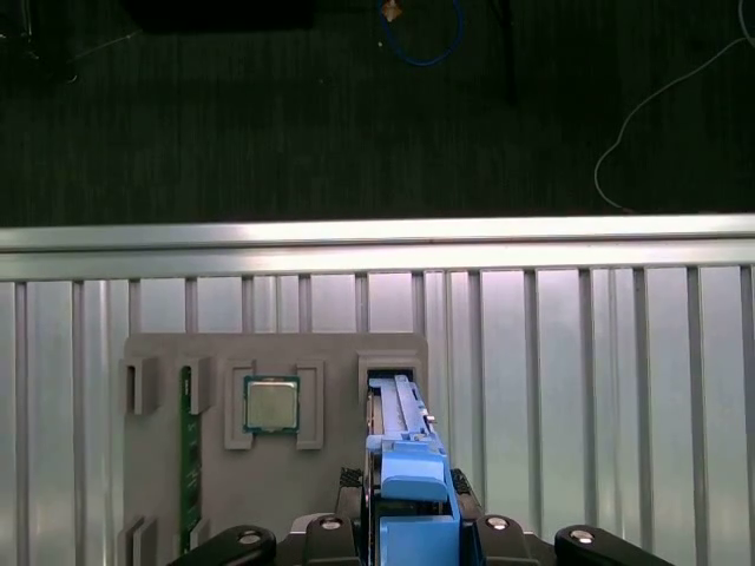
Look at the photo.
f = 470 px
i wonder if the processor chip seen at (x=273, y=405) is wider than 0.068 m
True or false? False
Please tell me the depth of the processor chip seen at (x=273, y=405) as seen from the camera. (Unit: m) ~0.304 m
